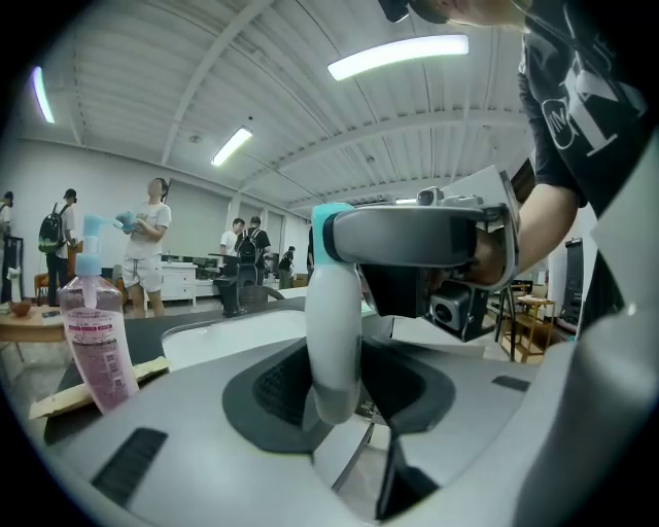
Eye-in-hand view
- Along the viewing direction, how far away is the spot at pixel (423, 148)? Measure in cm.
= 194.8
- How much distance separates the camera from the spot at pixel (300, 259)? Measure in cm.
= 518.2
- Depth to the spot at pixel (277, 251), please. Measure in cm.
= 474.7
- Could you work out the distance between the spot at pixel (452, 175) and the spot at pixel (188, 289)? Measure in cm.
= 533.8
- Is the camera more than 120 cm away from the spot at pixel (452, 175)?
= yes
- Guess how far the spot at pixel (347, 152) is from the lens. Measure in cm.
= 232.2
